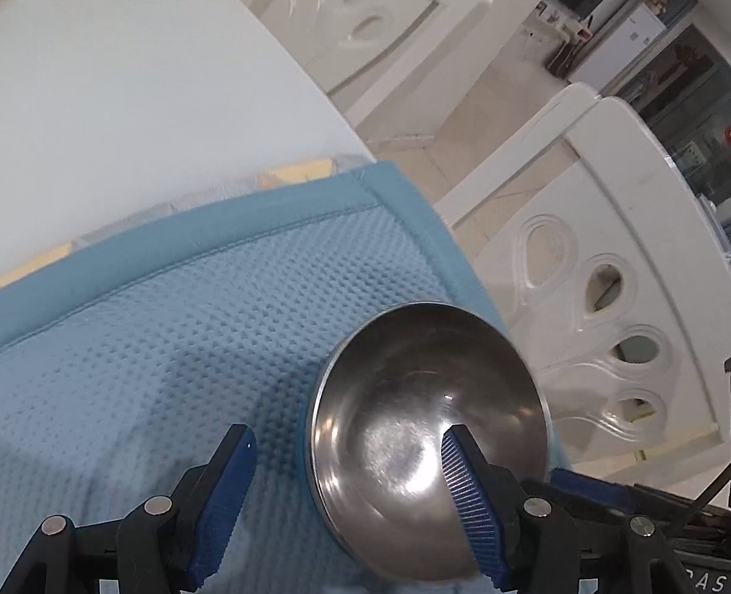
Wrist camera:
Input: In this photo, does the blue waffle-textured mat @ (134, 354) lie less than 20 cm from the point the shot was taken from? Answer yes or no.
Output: yes
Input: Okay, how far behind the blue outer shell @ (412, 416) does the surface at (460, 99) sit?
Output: approximately 120.2 cm
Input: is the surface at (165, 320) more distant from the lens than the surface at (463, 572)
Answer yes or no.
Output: yes
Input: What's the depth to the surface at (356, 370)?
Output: approximately 15.0 cm
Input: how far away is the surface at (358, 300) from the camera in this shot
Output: approximately 21.5 cm
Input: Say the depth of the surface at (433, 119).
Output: approximately 143.4 cm
